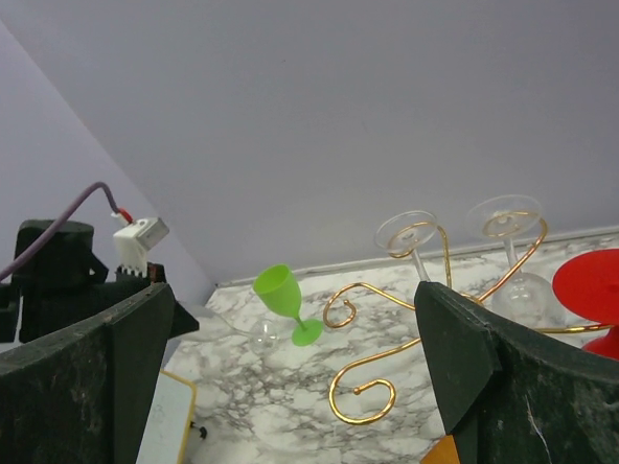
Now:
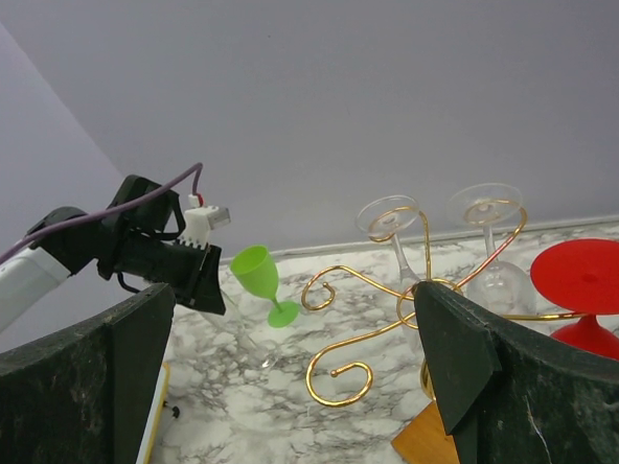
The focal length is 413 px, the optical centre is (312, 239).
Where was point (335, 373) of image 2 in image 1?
[357, 391]
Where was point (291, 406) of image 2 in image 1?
[317, 425]
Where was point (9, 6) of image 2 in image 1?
[43, 48]
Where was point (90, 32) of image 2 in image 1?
[116, 67]
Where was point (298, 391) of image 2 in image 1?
[324, 410]
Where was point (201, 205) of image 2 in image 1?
moved
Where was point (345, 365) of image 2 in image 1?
[368, 382]
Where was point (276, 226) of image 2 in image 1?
[297, 244]
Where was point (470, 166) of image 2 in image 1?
[489, 178]
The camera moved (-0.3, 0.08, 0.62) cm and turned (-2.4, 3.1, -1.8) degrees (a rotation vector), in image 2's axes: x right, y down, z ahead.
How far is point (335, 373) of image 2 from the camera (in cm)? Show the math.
In image 1: (357, 391)
Lens distortion: small
Corrected for the turn = (357, 391) rotated by (2.4, -3.1, 1.8) degrees = (330, 372)
Disparity in x = 330 - 335 = -5 px, too small to triangulate
Depth by eye ~ 71.9 cm
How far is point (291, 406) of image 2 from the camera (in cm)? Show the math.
In image 1: (317, 425)
Lens distortion: small
Corrected for the turn = (317, 425) rotated by (2.4, -3.1, 1.8) degrees = (289, 404)
Disparity in x = 289 - 291 = -2 px, too small to triangulate
Depth by eye ~ 70.9 cm
